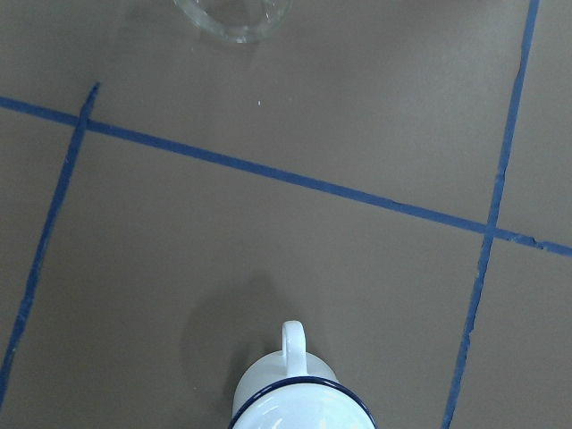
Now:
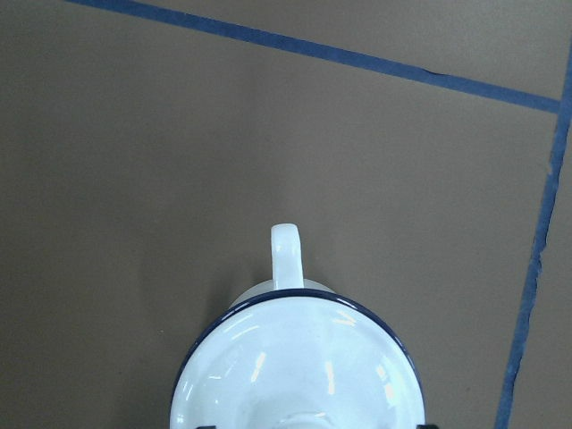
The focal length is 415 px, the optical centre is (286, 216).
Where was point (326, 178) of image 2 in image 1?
[319, 277]
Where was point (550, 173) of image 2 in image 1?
[477, 276]
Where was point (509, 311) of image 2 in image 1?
[446, 375]
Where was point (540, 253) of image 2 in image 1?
[469, 333]
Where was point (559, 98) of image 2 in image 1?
[486, 223]
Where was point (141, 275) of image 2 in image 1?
[182, 346]
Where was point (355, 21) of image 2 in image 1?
[343, 164]
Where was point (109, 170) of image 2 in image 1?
[161, 267]
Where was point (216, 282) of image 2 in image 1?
[237, 352]
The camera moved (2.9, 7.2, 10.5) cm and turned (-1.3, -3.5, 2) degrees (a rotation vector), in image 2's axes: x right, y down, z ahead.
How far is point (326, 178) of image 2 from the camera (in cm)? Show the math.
Same point in image 1: (319, 277)
Lens distortion: small
Corrected for the turn = (319, 277) rotated by (1.3, 3.5, -2) degrees = (346, 266)
Disparity in y = 266 - 178 = 88 px
Pixels from centre = 266 - 216 = 50 px
Depth = (focal length × move down - pixels from centre × move ahead) / disparity = (415 × 7.2 - 50 × 10.5) / 88 = (2988 - 525) / 88 = 2463 / 88 = 28.0 cm
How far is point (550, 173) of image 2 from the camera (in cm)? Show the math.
Same point in image 1: (477, 276)
Lens distortion: small
Corrected for the turn = (477, 276) rotated by (1.3, 3.5, -2) degrees = (510, 261)
Disparity in y = 261 - 173 = 88 px
Pixels from centre = 261 - 216 = 45 px
Depth = (focal length × move down - pixels from centre × move ahead) / disparity = (415 × 7.2 - 45 × 10.5) / 88 = (2988 - 472.5) / 88 = 2515.5 / 88 = 28.6 cm
